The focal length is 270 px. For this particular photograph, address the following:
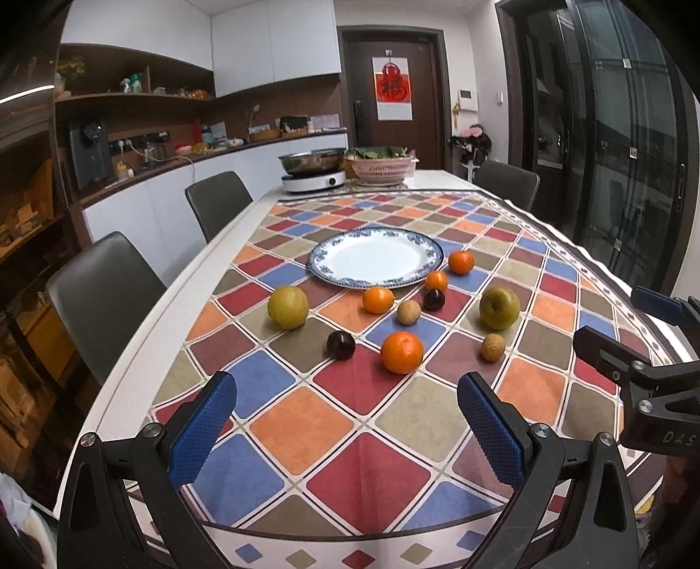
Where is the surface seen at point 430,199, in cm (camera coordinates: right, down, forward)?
(24.9, -29.2, 74.1)

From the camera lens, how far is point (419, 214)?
623 millimetres

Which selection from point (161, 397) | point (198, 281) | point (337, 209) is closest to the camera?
point (161, 397)

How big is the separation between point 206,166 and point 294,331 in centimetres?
156.7

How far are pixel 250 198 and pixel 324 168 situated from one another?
0.420 meters

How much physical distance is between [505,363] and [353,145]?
2.335 m

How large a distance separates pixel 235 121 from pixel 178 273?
1642mm

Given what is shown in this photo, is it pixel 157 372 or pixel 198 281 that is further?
pixel 198 281

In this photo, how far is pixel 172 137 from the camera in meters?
1.455

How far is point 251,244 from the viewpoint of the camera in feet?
1.838

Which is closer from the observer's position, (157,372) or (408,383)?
(408,383)

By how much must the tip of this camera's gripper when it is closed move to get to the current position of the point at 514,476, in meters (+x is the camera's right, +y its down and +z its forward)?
(0.048, 0.016, -0.078)

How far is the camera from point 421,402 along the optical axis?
21.7 cm

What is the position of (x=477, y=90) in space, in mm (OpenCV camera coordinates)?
(1207, -1911, 1718)

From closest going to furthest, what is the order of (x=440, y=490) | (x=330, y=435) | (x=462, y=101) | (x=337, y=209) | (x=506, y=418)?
1. (x=506, y=418)
2. (x=440, y=490)
3. (x=330, y=435)
4. (x=337, y=209)
5. (x=462, y=101)

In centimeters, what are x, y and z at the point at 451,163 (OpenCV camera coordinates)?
(98.1, -126.5, 217.2)

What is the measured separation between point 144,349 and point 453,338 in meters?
0.405

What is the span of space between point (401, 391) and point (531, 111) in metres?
2.266

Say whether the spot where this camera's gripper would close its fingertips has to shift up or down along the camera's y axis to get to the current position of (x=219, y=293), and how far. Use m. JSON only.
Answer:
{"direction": "up", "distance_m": 0.042}

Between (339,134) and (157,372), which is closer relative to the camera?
(157,372)

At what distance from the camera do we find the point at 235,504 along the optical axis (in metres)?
0.146

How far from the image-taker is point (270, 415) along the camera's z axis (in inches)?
8.56

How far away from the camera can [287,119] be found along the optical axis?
6.203 feet

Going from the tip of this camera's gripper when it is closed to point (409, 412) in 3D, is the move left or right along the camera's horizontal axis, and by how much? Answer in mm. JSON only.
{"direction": "right", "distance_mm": 53}

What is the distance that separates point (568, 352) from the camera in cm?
22.7

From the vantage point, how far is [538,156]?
1.716 meters

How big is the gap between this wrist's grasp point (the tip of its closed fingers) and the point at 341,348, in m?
0.130
